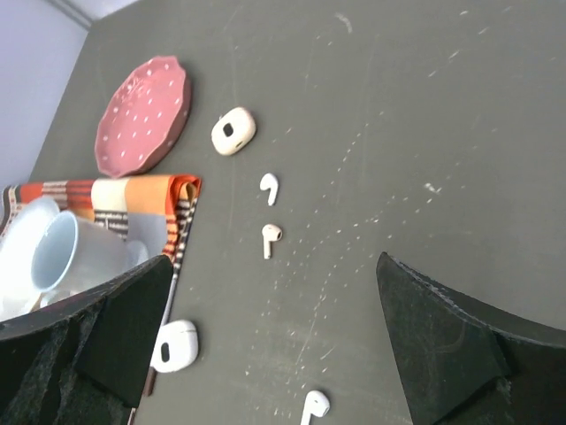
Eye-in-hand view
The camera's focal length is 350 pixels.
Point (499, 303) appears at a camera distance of 0.223 m.
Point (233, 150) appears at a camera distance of 0.388 m.
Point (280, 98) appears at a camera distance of 0.388 m.
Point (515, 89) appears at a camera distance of 0.257 m.
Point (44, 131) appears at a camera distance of 0.766 m.
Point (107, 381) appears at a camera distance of 0.094 m.
